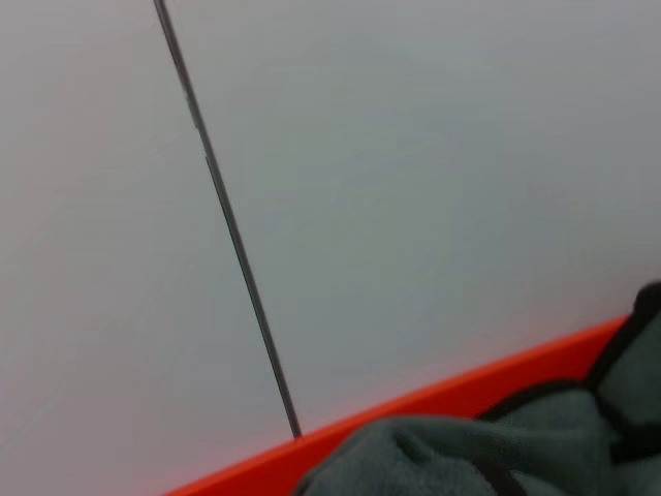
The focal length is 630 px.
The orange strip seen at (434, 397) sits thirty-two centimetres from the camera.
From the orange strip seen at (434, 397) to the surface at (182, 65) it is twenty centimetres.
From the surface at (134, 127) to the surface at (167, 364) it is eleven centimetres.
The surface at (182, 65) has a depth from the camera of twenty-eight centimetres.
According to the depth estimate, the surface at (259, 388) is thirty-one centimetres from the camera.
